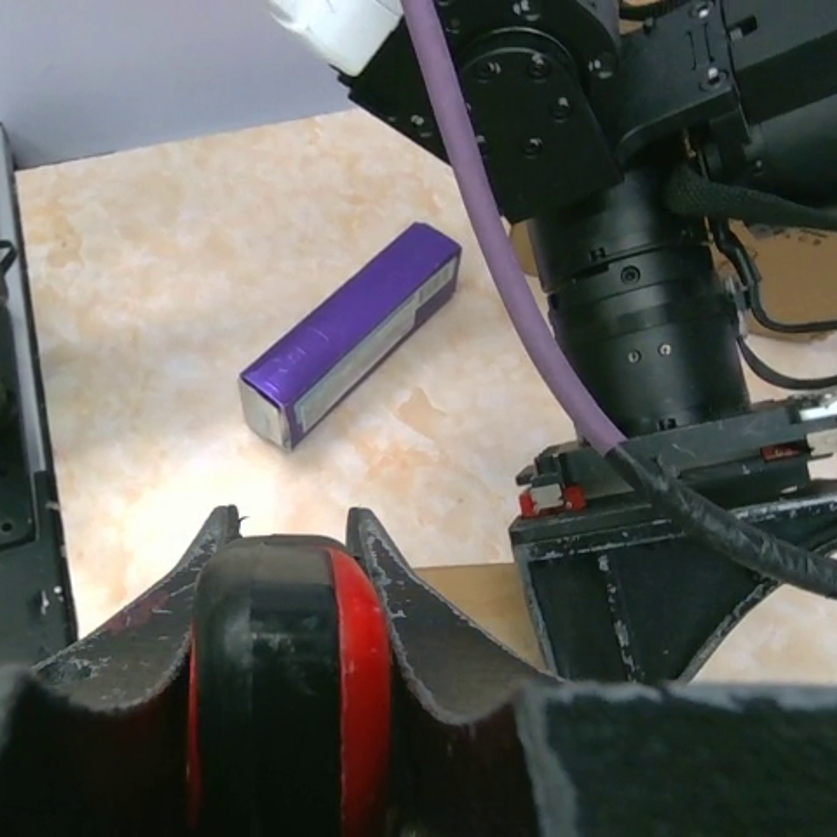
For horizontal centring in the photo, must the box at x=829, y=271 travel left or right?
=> left
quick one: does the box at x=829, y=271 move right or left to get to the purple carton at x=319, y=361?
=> left
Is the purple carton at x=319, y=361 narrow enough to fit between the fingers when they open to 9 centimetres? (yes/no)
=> Yes
